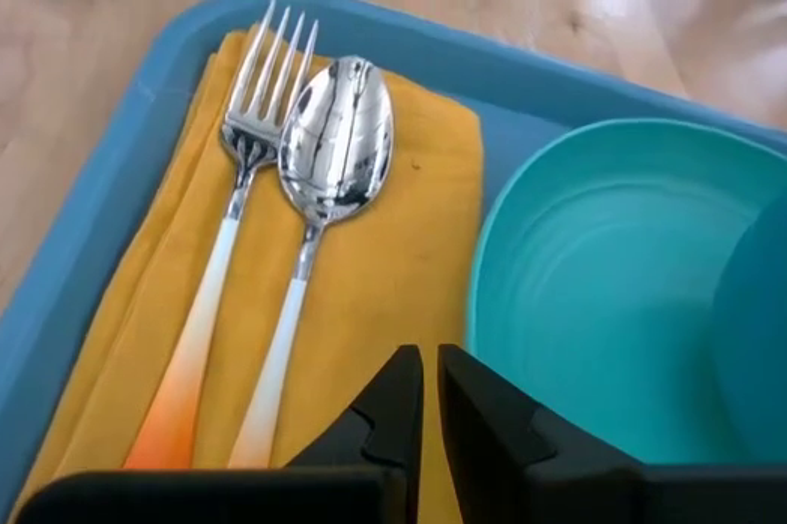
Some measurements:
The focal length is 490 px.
Question: Within 22 mm, is the end effector aimed at the spoon?
(A) No
(B) Yes
Answer: A

Question: Within 30 mm, is the end effector aimed at the cream utensil handle located at column 162, row 443?
(A) No
(B) Yes
Answer: A

Question: Quick one: lateral offset from the jaws to the orange-yellow napkin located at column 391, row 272, in millimeters?
Answer: left by 6 mm

Question: How far must you still advance to be level with the orange-yellow napkin?
(A) 30 mm
(B) 64 mm
Answer: B

Question: tcp to the cream utensil handle located at column 162, row 443 along the approach axis, how far
Measure in millimeters.
Answer: 6 mm

Question: What's the remaining forward stroke to the spoon?
(A) 51 mm
(B) 129 mm
(C) 32 mm
(D) 81 mm
Answer: D

